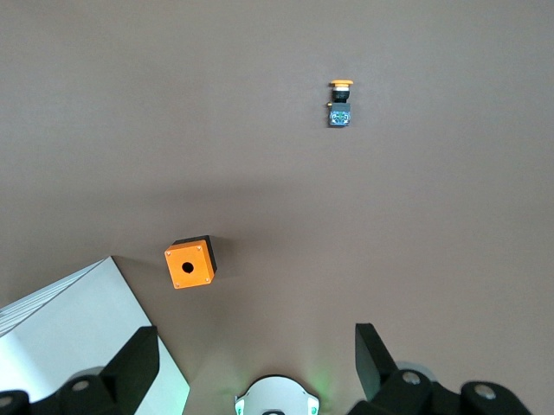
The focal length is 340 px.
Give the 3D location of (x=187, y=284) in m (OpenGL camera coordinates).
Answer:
(-0.173, -0.142, -0.632)

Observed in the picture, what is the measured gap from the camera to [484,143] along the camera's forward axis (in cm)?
61.8

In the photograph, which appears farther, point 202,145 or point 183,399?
point 183,399

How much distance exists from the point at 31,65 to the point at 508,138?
34.94 inches

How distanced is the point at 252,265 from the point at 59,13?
0.579 meters

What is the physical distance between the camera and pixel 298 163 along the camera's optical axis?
0.637 meters

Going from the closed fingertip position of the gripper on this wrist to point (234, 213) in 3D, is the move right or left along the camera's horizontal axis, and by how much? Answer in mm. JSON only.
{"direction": "left", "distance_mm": 78}

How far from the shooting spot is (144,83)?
61.0 centimetres

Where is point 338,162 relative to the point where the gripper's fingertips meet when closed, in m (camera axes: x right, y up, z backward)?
(0.122, 0.147, -0.470)

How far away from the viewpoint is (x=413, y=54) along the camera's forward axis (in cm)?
58.6

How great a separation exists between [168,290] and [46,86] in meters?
0.456

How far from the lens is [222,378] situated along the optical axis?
0.754 m

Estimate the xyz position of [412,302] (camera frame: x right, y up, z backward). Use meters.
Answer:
(0.279, -0.195, -0.697)

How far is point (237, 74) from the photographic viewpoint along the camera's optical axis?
1.977 ft

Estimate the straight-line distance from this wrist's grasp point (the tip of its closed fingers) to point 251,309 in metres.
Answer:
0.570

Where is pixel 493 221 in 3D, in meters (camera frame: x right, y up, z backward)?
(0.421, -0.025, -0.651)

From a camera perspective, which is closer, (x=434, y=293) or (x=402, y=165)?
(x=402, y=165)

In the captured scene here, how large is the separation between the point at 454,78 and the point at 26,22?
30.19 inches

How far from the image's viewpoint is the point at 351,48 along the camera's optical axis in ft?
1.925

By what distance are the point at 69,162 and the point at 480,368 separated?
96.3 centimetres

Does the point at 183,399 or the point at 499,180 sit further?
the point at 183,399

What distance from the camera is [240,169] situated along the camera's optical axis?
64.2 centimetres

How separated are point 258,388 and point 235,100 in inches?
23.81

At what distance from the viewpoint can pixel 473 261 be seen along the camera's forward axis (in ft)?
2.204

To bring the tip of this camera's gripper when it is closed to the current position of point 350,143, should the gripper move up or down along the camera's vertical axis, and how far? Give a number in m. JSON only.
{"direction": "up", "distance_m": 0.183}
